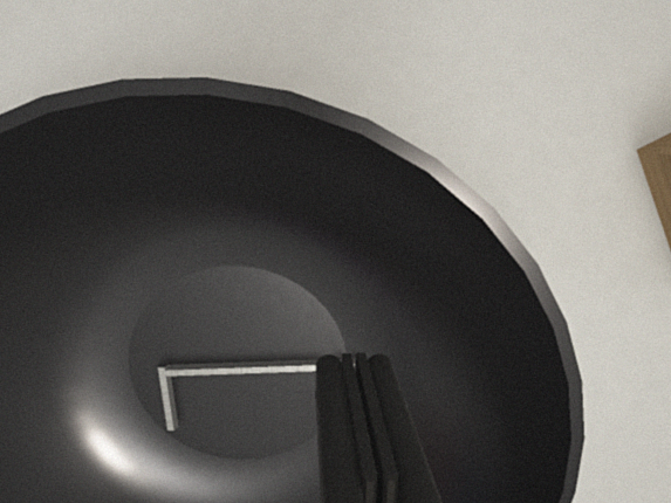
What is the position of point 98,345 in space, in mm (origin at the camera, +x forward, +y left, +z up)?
(148, 75, -30)

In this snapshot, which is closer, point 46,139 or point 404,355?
point 46,139

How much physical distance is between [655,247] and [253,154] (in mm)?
127

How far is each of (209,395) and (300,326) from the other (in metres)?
0.04

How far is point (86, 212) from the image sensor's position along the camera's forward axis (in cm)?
12.2

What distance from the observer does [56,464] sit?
14.8 centimetres

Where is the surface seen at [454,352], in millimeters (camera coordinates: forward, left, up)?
(137, -34, -29)

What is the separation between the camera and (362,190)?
115 millimetres

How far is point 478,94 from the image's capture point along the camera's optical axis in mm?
134

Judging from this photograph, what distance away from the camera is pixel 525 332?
0.11 metres

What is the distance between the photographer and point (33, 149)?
0.10 metres

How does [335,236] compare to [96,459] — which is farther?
[96,459]

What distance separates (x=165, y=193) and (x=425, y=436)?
4.23 inches

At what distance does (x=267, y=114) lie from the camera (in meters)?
0.09

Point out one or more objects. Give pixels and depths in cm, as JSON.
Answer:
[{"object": "hex key", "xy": [219, 369], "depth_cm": 14.9}, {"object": "bowl", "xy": [231, 270], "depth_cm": 14.3}]

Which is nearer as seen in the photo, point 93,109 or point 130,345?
point 93,109

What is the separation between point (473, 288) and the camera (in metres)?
0.12

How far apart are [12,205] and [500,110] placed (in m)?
0.13
